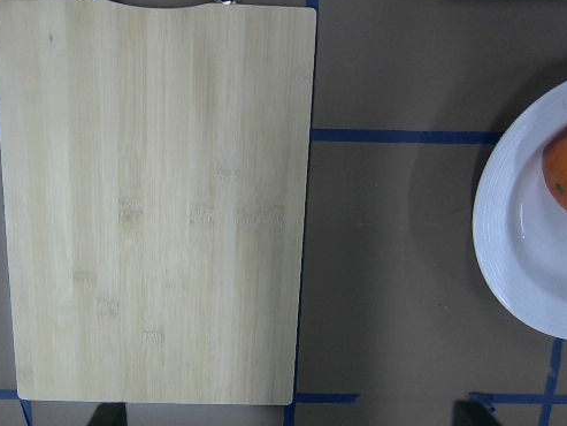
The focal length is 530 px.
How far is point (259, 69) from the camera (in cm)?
41.3
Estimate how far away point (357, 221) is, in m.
0.449
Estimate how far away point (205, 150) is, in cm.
42.5
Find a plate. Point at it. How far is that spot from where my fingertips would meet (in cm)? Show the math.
Where the fingertips would meet: pixel (284, 417), depth ≈ 16.0 cm
Plate: pixel (543, 257), depth ≈ 44.7 cm
Forward = object depth − fingertip depth = 44.7 − 16.0 = 28.7 cm
Right of the fingertips ≈ 23.9 cm
Down from the fingertips ≈ -3.1 cm
Total distance = √(forward² + right² + down²) = √(28.7² + 23.9² + (-3.1)²) = 37.5 cm
